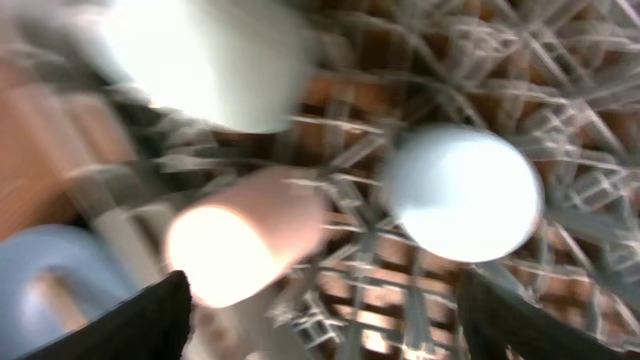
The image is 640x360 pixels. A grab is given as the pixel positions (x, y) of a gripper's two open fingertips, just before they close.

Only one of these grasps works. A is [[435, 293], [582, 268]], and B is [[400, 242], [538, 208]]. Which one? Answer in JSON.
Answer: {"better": "B", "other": "misses"}

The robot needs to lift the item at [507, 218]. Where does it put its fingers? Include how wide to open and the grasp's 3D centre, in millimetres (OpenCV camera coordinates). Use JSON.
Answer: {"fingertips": [[402, 243], [507, 128]], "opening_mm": 86, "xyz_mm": [77, 6, 184]}

